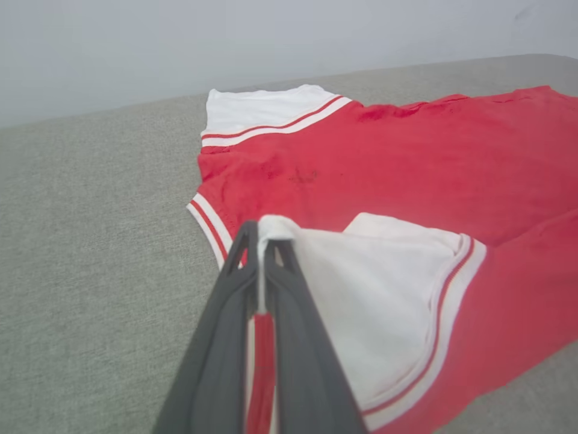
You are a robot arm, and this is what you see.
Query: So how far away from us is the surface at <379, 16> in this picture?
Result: 51.4 centimeters
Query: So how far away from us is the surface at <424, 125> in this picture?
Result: 30.9 centimeters
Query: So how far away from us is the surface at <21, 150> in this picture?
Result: 27.1 centimeters
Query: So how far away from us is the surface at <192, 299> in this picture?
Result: 18.2 centimeters
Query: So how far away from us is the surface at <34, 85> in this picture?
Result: 40.6 centimeters
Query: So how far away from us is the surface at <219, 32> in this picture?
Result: 44.4 centimeters
